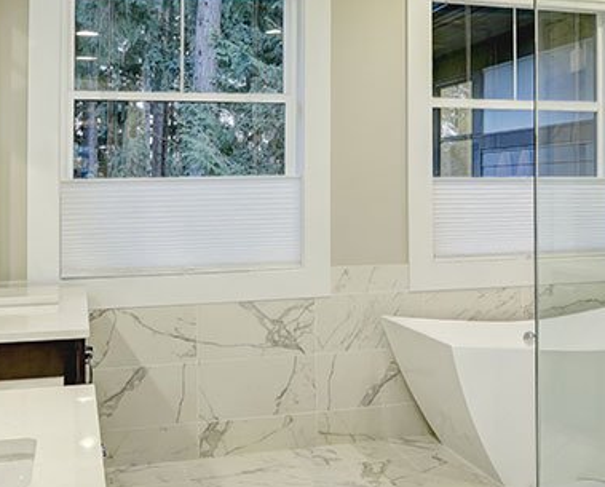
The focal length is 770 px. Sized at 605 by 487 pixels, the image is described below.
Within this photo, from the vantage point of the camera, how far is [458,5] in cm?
398

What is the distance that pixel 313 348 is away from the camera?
3.73m

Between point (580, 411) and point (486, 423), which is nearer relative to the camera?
point (580, 411)

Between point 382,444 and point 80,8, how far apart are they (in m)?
2.50

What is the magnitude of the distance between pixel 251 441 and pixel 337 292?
0.81 metres

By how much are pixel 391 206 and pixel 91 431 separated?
2620 millimetres

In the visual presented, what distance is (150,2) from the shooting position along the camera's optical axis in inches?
140

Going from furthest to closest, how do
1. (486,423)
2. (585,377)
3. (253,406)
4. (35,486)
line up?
(253,406)
(486,423)
(585,377)
(35,486)

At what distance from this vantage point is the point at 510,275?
4.02 m

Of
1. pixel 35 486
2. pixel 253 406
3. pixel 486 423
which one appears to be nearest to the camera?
pixel 35 486

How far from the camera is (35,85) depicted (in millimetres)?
3310

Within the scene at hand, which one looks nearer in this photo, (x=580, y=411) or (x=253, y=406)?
(x=580, y=411)

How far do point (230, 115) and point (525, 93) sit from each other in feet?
5.15

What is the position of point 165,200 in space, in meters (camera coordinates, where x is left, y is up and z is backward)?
(0.64, 0.20, -3.58)

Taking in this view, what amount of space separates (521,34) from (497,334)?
1.60 metres

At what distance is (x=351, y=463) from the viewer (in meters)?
3.48

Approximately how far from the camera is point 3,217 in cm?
332

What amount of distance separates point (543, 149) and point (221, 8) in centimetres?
199

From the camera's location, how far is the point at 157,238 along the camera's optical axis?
357cm

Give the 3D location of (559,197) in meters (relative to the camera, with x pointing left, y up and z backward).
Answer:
(-0.74, 0.14, -2.21)

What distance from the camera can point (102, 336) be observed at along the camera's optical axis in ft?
11.3

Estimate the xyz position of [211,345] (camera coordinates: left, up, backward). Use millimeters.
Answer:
(424, -472, -3581)

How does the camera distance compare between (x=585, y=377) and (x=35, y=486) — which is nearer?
(x=35, y=486)
